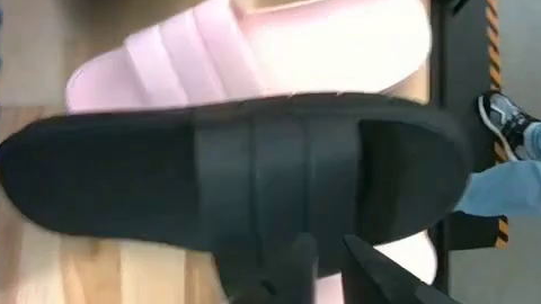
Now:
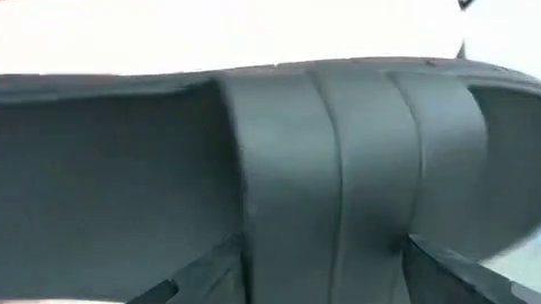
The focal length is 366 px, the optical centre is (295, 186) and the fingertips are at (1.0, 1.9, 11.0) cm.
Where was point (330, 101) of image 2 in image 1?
[254, 139]
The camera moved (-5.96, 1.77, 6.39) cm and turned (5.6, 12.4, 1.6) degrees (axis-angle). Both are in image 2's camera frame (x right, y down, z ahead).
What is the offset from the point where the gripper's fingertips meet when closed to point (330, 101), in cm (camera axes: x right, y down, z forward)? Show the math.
Same point in image 1: (254, 139)
Lens distortion: small
With the camera's turn undone = (254, 139) rotated by (-5.6, -12.4, -1.6) degrees = (170, 176)
Parallax in x = 170 - 330 = -160 px
Pixels from centre = 170 - 295 = -125 px
Depth = (focal length × move right - pixels from centre × move ahead) / parallax = (366 × (-5.96) - (-125) × 6.39) / (-160) = (-2181.36 - (-798.75)) / (-160) = -1382.61 / (-160) = 8.6 cm
Right of the camera = (x - centre x) × depth / focal length = (330 - 295) × 8.6 / 366 = 0.8 cm
Down from the camera = (y - centre y) × depth / focal length = (101 - 186) × 8.6 / 366 = -2.0 cm
From the fingertips = (right, down, depth) - fingertips = (0.8, -2.0, 8.6) - (1.0, 1.9, 11.0) = (-0.2, -3.9, -2.4) cm
Between the fingers? no
